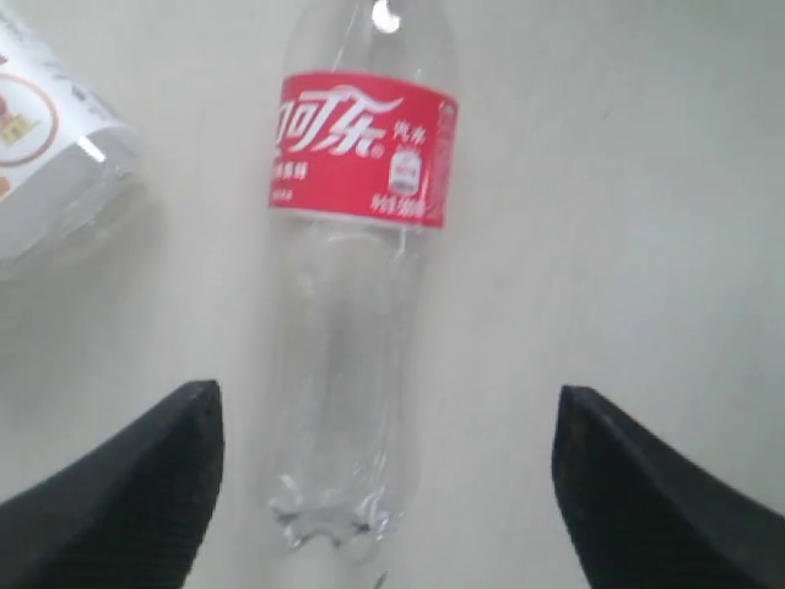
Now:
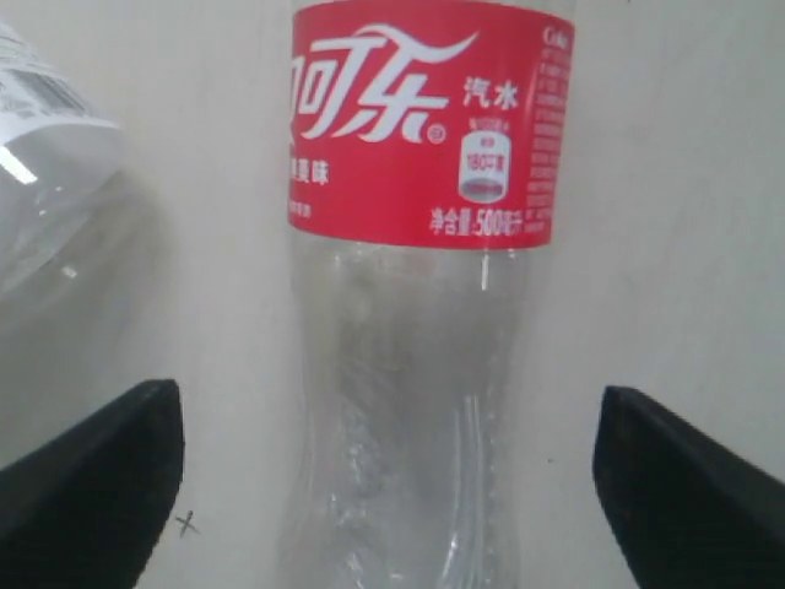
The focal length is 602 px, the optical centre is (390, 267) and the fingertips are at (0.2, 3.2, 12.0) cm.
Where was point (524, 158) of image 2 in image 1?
[428, 172]
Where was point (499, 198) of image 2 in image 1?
[413, 193]
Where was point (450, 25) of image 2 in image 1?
[387, 92]
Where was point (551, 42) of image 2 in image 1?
[444, 110]
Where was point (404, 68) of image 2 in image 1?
[359, 112]
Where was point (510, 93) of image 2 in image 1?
[421, 134]
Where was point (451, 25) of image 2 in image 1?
[388, 92]
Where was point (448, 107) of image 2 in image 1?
[384, 137]
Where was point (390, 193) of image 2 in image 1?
[347, 184]
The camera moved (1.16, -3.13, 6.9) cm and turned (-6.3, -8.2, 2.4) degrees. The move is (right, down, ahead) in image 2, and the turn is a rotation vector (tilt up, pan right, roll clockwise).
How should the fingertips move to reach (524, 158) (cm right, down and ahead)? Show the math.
In image 1: (428, 172)
Lens distortion: small
Corrected for the turn = (428, 172) rotated by (6.3, 8.2, -2.4) degrees = (512, 97)
Shift in y = 97 - 158 = -61 px
Pixels from centre = 97 - 267 = -170 px
Depth = (focal length · move down - pixels from centre · move ahead) / shift = (602 · (-3.13) - (-170) · 6.9) / (-61) = (-1884.26 - (-1173)) / (-61) = -711.26 / (-61) = 11.7 cm
Right of the camera = (x - centre x) · depth / focal length = (524 - 390) · 11.7 / 602 = 2.6 cm
Down from the camera = (y - centre y) · depth / focal length = (158 - 267) · 11.7 / 602 = -2.1 cm
From the fingertips = (right, down, depth) - fingertips = (2.6, -2.1, 11.7) - (0.2, 3.2, 12.0) = (2.4, -5.3, -0.3) cm
Between the fingers? no
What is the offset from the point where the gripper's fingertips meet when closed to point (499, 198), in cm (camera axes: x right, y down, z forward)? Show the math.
In image 1: (413, 193)
Lens distortion: small
Corrected for the turn = (413, 193) rotated by (6.3, 8.2, -2.4) degrees = (497, 120)
Shift in y = 120 - 198 = -78 px
Pixels from centre = 120 - 267 = -147 px
Depth = (focal length · move down - pixels from centre · move ahead) / shift = (602 · (-3.13) - (-147) · 6.9) / (-78) = (-1884.26 - (-1014.3)) / (-78) = -869.96 / (-78) = 11.2 cm
Right of the camera = (x - centre x) · depth / focal length = (499 - 390) · 11.2 / 602 = 2.0 cm
Down from the camera = (y - centre y) · depth / focal length = (198 - 267) · 11.2 / 602 = -1.3 cm
From the fingertips = (right, down, depth) - fingertips = (2.0, -1.3, 11.2) - (0.2, 3.2, 12.0) = (1.8, -4.5, -0.8) cm
Between the fingers? no
